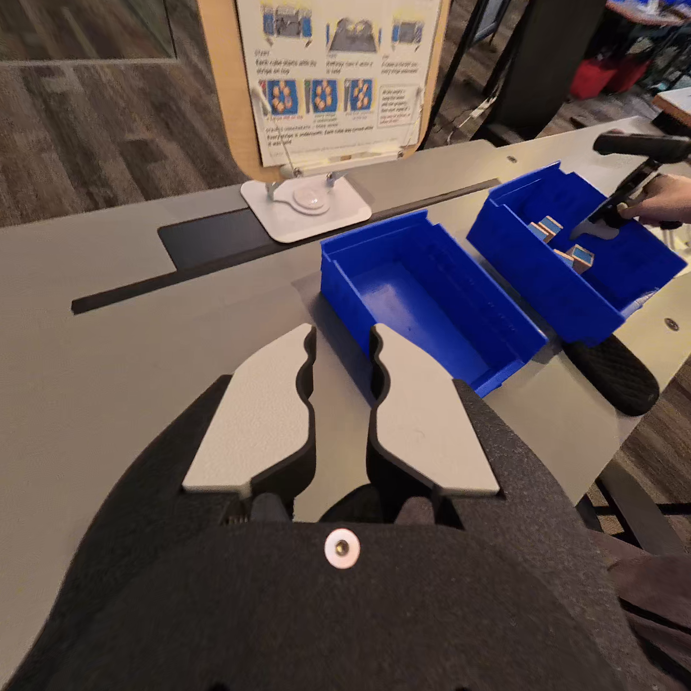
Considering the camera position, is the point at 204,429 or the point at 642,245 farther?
the point at 642,245

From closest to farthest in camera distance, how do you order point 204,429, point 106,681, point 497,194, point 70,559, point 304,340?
1. point 106,681
2. point 204,429
3. point 304,340
4. point 70,559
5. point 497,194

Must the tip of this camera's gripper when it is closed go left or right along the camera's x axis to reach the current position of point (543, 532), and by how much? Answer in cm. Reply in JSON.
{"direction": "right", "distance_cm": 3.9}

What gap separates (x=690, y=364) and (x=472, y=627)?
2626mm

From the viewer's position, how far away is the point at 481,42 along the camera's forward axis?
11.796ft

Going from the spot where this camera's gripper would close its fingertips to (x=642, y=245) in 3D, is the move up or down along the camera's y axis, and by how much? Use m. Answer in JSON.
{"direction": "up", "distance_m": 0.166}

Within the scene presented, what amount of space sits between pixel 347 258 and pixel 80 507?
43.9 cm

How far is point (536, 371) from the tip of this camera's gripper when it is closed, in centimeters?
50.1

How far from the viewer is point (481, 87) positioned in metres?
2.962

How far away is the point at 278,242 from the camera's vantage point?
0.516 meters

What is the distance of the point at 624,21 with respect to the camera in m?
2.980

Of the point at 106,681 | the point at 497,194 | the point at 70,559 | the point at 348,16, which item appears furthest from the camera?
the point at 497,194

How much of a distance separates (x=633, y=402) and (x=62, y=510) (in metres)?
0.814

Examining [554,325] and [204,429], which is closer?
[204,429]

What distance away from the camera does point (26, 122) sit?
1.477 m

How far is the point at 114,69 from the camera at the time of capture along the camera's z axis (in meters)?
1.832

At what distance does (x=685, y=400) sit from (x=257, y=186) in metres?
2.344

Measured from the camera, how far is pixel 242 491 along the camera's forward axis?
0.203ft

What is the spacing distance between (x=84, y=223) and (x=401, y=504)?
60.3 centimetres

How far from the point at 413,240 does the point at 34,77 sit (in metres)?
2.573

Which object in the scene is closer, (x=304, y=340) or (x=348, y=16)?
(x=304, y=340)

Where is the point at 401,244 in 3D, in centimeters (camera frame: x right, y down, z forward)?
(10.1, -18.2, 52.5)

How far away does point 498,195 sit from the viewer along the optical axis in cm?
50.9

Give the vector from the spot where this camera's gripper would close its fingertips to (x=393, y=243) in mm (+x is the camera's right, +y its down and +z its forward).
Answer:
(84, -169, 360)

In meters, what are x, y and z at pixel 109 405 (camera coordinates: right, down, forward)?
(-0.278, 0.071, 0.343)

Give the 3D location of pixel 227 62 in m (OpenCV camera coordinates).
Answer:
(-0.124, -0.296, 0.304)

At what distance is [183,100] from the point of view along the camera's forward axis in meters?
1.831
